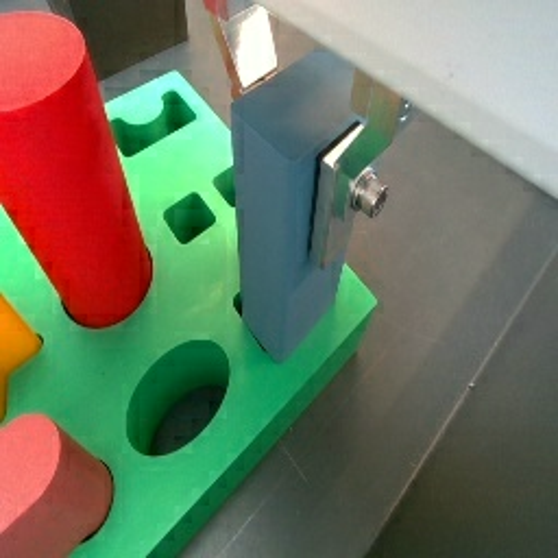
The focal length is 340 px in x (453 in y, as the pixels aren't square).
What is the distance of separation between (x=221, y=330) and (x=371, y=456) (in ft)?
0.367

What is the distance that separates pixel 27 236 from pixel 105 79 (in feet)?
0.930

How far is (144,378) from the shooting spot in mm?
177

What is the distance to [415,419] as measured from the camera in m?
0.224

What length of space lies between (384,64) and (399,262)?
8.96 inches

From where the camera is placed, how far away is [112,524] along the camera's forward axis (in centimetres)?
14.6

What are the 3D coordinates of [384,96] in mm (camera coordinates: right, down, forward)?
(32, -39, 95)

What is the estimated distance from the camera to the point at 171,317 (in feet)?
0.626

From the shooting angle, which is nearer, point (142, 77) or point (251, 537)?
point (251, 537)

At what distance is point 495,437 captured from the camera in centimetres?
18.0

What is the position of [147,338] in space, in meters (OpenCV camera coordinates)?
(-0.068, 0.023, 0.184)

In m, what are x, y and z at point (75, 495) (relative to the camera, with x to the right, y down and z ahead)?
(-0.071, 0.058, 0.121)

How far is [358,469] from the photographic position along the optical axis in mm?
208

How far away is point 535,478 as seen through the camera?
0.142m

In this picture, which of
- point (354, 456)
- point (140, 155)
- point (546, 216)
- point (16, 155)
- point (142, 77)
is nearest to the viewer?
point (16, 155)

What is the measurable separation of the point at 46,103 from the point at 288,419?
0.160m

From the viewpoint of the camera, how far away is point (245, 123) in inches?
4.56

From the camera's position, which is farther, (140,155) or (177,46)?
(177,46)

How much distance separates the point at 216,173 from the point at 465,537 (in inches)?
8.31

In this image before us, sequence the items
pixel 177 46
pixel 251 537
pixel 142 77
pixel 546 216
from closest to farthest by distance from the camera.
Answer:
1. pixel 251 537
2. pixel 546 216
3. pixel 142 77
4. pixel 177 46

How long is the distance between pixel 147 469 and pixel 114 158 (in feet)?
0.351

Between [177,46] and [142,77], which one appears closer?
[142,77]

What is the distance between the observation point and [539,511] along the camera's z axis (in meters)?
0.130
